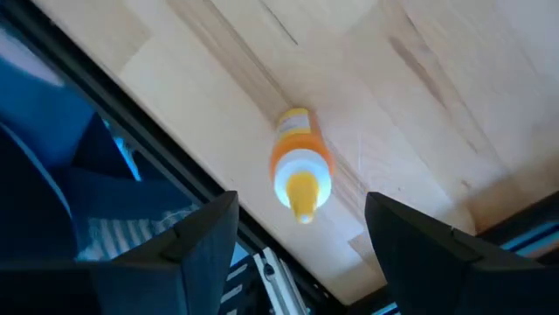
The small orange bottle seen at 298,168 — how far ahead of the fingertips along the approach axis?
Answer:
~3.1 cm
